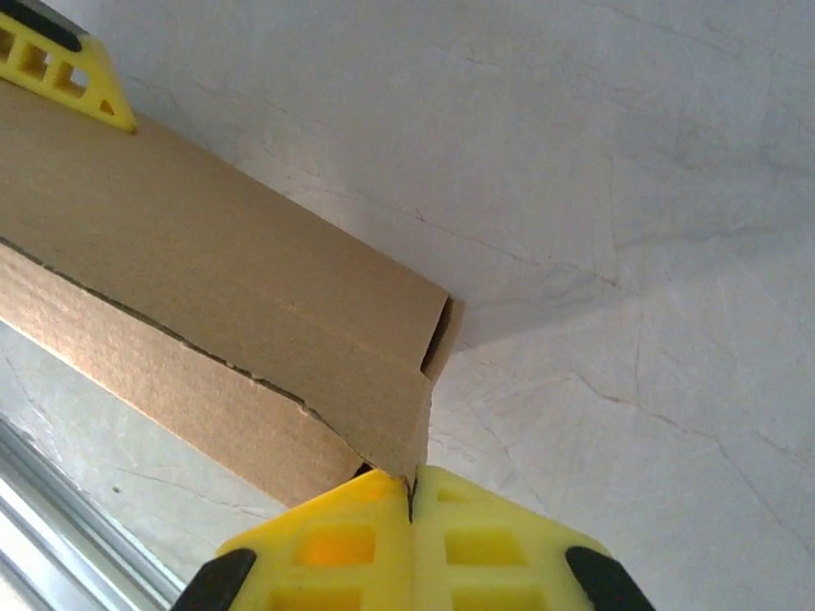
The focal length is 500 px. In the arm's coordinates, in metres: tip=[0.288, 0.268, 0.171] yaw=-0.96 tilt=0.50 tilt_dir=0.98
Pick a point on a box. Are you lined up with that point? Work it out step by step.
Box: pixel (256, 381)
Going straight down, the gripper lands at: (471, 378)
Error right in the picture ≈ -0.030 m
Error up in the picture ≈ 0.021 m
Picture right, in the arm's axes = (cos(yaw), sin(yaw)) = (cos(-0.96), sin(-0.96)) = (0.574, -0.819)
Picture up, in the arm's axes = (-sin(yaw), cos(yaw)) = (0.819, 0.574)
Move = error right × picture right + error up × picture up = -0.030 × (0.574, -0.819) + 0.021 × (0.819, 0.574) = (0.000, 0.037) m
New position = tip + move = (0.288, 0.268) + (0.000, 0.037) = (0.288, 0.305) m
Distance to move = √(0.000² + 0.037²) = 0.037 m
Lined up (within 0.02 m)? 0.037 ≥ 0.02, so no
